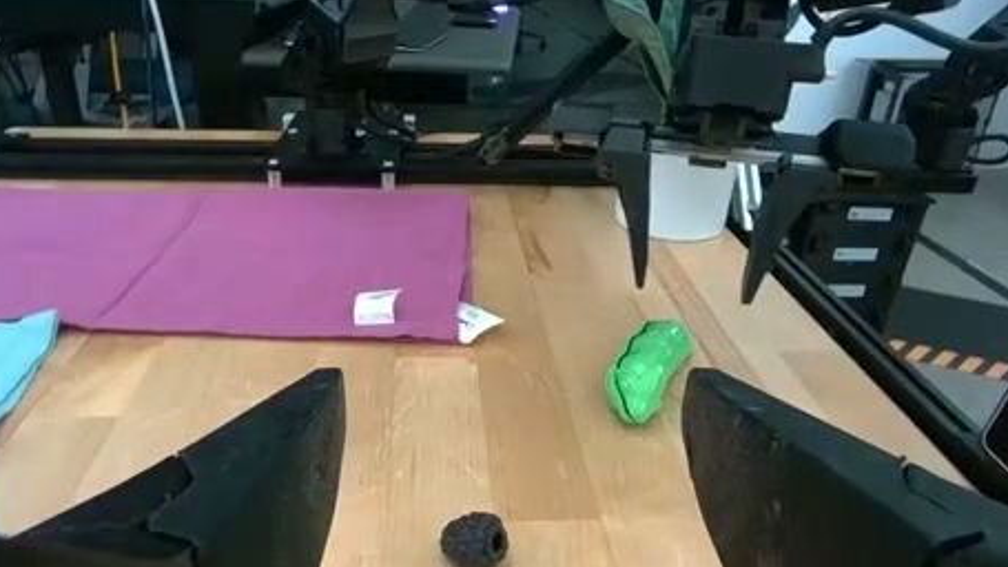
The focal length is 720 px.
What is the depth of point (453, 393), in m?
0.397
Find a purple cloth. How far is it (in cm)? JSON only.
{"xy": [238, 262], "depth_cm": 52.6}
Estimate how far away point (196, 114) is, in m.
1.014
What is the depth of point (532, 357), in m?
0.432
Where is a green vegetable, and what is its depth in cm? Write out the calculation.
Pixel: (656, 353)
Opposite edges: (620, 354), (668, 382)
Span in pixels = √((668 - 620)² + (382 - 354)²) = 56 px
Real span ≈ 2.9 cm
Distance = focal length · real span / span in pixels = 720 · 2.9 / 56 = 37.3 cm
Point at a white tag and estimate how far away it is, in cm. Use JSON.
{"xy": [375, 300], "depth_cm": 45.7}
